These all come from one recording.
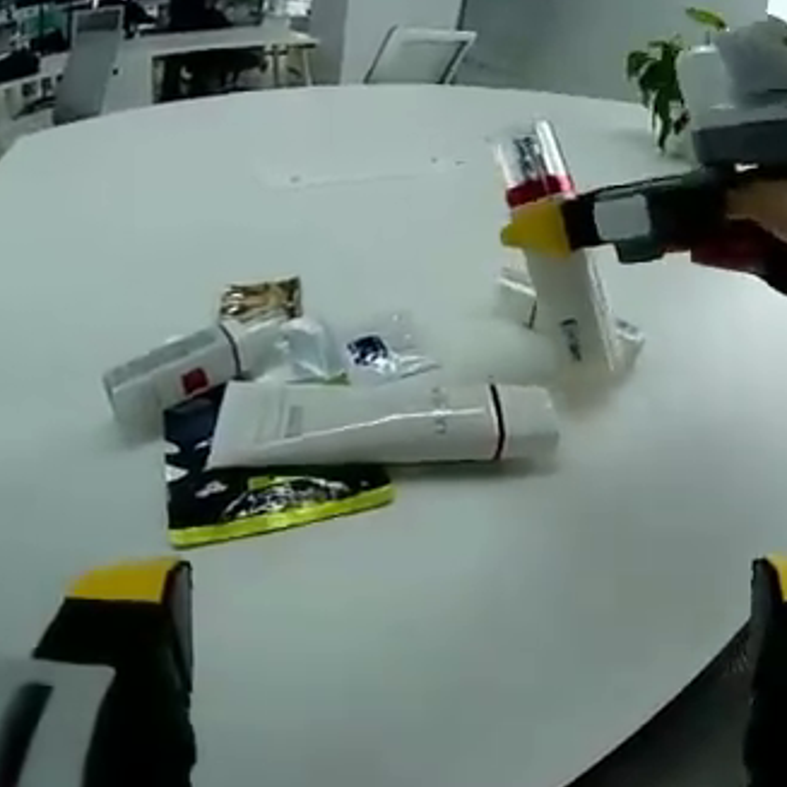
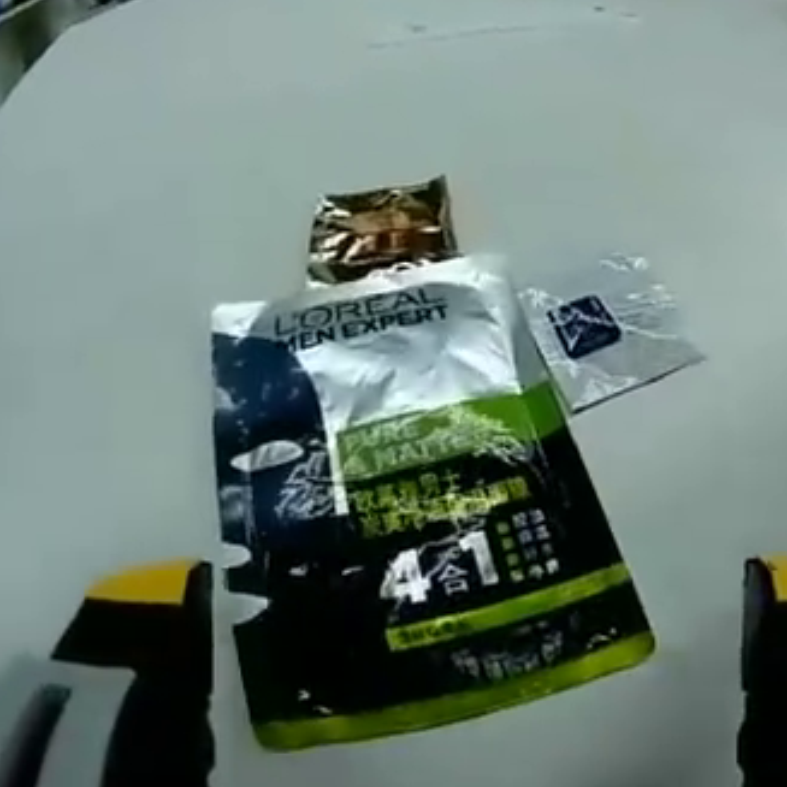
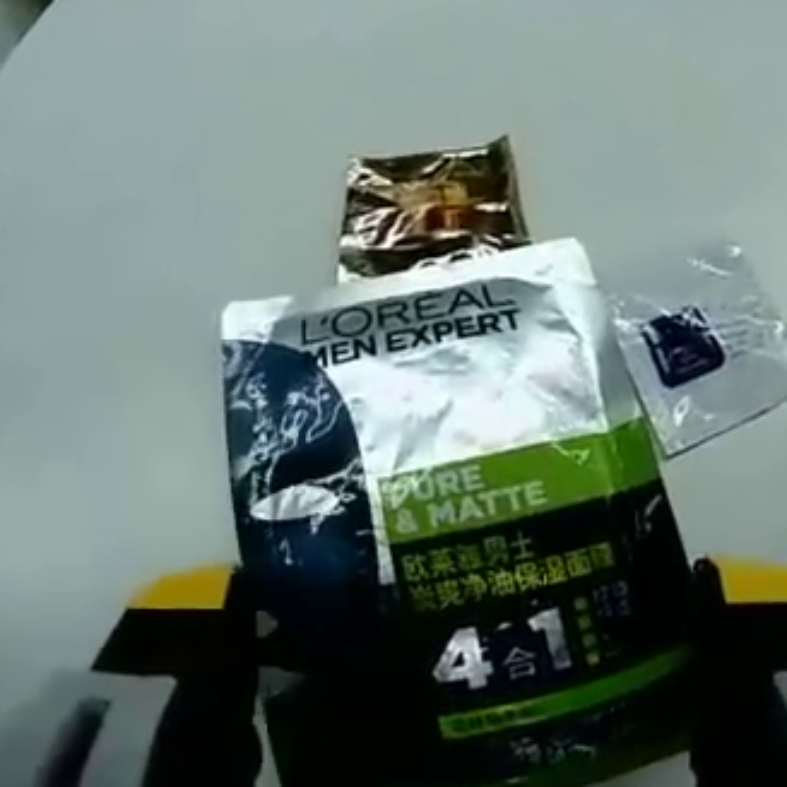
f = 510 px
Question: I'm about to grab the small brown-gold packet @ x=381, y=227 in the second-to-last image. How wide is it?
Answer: 0.065 meters wide.

